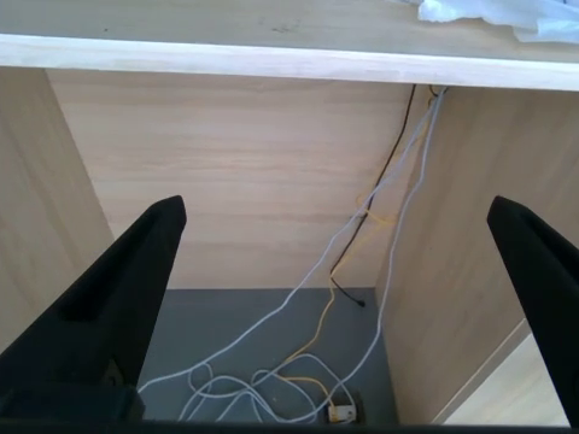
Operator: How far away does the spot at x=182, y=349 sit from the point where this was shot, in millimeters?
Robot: The spot at x=182, y=349 sits about 1119 millimeters away.
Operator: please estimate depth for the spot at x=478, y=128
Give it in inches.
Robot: About 25.3 inches from the camera.
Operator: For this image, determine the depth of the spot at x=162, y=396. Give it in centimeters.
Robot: 105.0 centimeters from the camera.
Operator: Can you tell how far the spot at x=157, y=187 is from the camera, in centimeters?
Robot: Approximately 96.5 centimeters.
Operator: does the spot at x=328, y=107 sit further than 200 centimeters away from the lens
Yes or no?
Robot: No.
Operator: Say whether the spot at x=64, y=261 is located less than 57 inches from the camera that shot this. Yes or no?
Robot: Yes.
